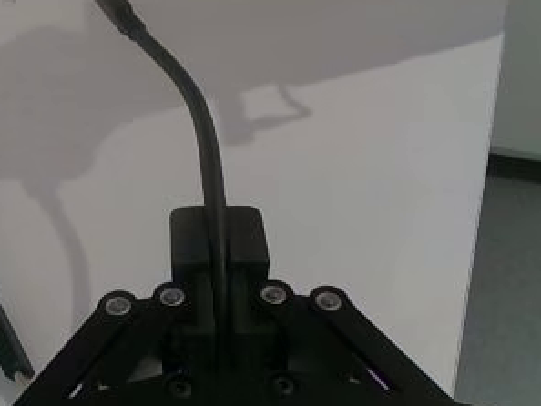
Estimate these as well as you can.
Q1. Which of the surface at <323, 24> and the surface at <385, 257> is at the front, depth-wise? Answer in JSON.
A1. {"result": "surface at <385, 257>"}

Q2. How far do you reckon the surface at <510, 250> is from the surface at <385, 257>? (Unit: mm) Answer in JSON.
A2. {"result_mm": 1114}

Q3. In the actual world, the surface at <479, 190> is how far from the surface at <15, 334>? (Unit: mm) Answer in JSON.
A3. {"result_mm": 180}

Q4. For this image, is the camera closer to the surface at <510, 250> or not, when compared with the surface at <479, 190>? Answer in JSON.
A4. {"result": false}

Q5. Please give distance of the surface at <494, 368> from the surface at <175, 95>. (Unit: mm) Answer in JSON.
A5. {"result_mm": 983}

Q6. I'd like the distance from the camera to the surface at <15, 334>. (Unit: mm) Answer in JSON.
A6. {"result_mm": 236}

